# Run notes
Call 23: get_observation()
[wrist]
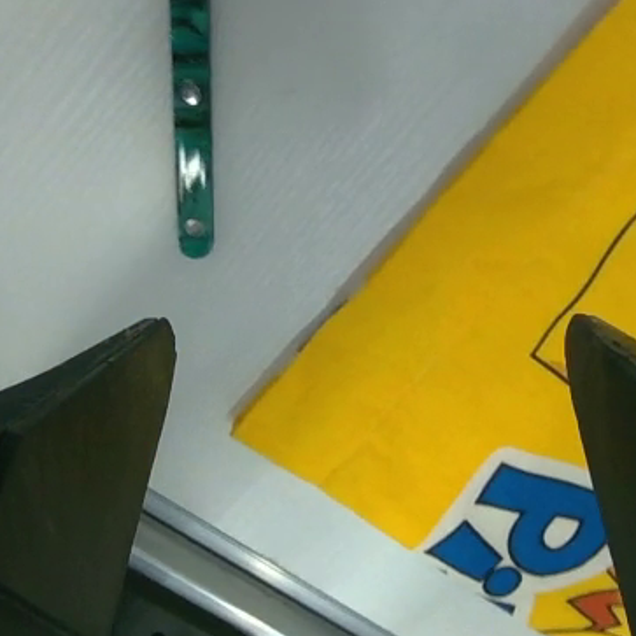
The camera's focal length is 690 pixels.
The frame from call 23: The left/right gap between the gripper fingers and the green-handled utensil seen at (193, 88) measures 5.6 cm left.
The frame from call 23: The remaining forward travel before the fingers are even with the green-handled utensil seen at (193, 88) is 9.7 cm.
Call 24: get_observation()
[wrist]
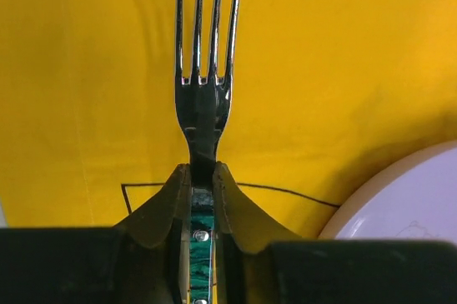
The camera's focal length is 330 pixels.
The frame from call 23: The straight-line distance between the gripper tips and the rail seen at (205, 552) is 19.9 cm.
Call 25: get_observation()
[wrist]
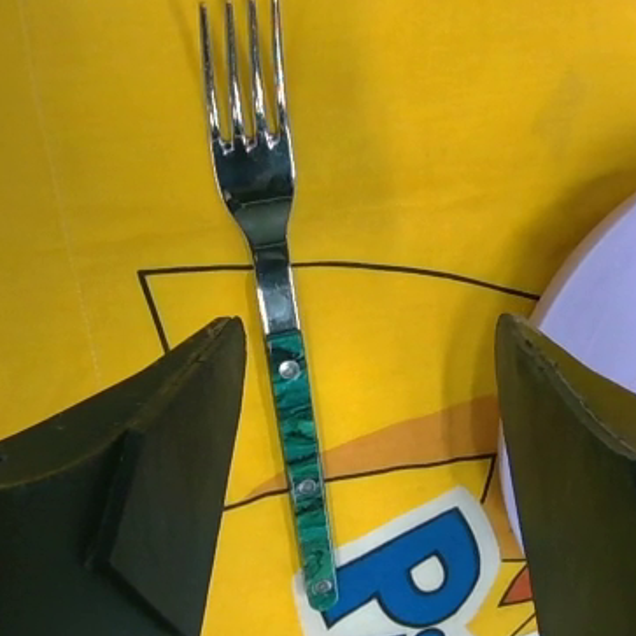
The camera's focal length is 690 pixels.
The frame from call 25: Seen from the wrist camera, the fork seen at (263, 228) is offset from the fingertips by 3.2 cm left.
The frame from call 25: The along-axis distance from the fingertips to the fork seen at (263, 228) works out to 5.6 cm.
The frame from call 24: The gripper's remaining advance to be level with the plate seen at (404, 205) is 2.3 cm.
